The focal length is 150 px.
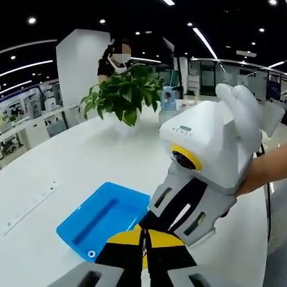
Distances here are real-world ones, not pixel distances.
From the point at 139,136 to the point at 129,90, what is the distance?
0.232 meters

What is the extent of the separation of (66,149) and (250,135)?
0.744 m

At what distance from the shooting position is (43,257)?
0.180 meters

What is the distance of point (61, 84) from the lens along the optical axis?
117.51 inches

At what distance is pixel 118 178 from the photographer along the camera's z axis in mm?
421

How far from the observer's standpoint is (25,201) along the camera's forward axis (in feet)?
1.096

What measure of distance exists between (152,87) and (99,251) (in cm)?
62.9

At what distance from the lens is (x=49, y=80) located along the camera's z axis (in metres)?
3.817

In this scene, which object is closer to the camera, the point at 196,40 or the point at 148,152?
the point at 148,152

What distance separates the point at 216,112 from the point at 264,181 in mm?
121

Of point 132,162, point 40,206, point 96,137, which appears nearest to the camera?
point 40,206

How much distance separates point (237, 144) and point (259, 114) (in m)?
0.029

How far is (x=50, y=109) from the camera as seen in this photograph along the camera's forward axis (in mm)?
2807

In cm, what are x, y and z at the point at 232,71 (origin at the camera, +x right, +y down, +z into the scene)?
(344.1, -291.6, 447.9)

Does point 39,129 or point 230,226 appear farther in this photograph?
point 39,129

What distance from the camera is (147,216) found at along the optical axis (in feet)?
0.478

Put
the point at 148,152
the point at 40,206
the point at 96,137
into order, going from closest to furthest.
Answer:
the point at 40,206 < the point at 148,152 < the point at 96,137

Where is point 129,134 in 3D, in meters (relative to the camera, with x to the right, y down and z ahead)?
(-0.067, -0.043, 0.724)

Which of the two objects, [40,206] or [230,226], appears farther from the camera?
[40,206]

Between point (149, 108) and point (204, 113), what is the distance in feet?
3.809

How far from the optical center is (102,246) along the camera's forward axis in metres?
0.221

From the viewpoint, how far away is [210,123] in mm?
92

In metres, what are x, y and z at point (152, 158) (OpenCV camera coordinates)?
(0.030, 0.054, 0.501)
